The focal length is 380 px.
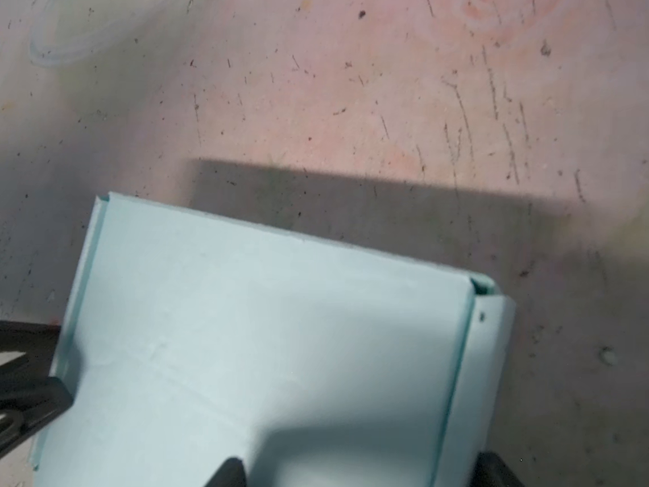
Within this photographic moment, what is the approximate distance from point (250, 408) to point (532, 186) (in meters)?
0.10

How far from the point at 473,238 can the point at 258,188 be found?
0.10 m

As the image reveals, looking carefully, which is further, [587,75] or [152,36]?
[152,36]

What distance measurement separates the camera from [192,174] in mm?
199

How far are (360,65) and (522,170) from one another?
0.251 ft

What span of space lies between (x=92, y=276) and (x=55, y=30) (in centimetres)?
26.1

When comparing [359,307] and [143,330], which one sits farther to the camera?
[143,330]

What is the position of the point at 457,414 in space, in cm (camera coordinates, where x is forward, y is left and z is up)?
(7.5, -2.7, -3.2)

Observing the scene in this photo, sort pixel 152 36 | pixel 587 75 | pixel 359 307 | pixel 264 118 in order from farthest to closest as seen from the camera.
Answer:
pixel 152 36
pixel 264 118
pixel 587 75
pixel 359 307

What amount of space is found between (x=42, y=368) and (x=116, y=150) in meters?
0.13

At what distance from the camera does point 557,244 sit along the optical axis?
107 millimetres

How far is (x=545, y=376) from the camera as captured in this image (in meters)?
0.10

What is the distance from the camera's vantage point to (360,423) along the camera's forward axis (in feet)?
0.28

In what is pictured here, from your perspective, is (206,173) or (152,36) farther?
(152,36)

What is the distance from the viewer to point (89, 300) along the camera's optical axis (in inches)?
5.95

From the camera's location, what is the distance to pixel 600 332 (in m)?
0.10

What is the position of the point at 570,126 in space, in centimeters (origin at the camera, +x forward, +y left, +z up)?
(11.1, -7.4, 3.3)

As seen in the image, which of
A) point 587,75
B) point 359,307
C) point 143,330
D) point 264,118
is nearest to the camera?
point 359,307

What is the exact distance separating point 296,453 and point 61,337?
4.37 inches

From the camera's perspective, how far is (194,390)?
0.373 ft

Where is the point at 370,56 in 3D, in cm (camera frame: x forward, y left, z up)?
(15.4, -1.9, 6.9)

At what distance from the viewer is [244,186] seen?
17.8 centimetres

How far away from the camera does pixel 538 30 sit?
12.1 cm
